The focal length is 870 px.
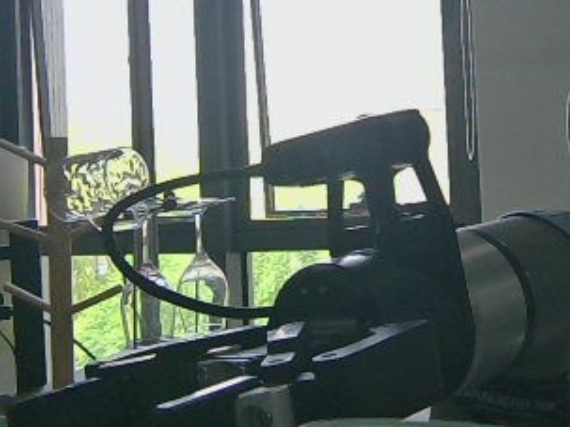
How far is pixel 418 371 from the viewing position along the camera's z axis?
34.6 cm

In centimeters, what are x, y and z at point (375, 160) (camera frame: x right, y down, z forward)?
(4.2, -2.4, 40.0)

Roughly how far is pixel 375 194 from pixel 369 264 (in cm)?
3.4

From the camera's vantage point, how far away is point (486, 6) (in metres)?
2.462

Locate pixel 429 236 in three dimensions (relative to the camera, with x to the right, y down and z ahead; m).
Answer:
(0.066, 0.010, 0.399)

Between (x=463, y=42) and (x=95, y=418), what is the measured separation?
2.377 m

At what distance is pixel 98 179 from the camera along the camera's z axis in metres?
1.038

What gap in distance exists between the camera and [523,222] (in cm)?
46.7

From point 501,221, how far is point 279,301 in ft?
0.473

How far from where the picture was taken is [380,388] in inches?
13.06

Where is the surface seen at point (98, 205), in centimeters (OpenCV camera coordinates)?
(-21.5, -1.0, 104.3)

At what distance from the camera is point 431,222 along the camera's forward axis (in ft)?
1.317

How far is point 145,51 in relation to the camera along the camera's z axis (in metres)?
1.562

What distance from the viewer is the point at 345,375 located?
32.2 cm

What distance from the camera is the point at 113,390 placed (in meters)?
0.379
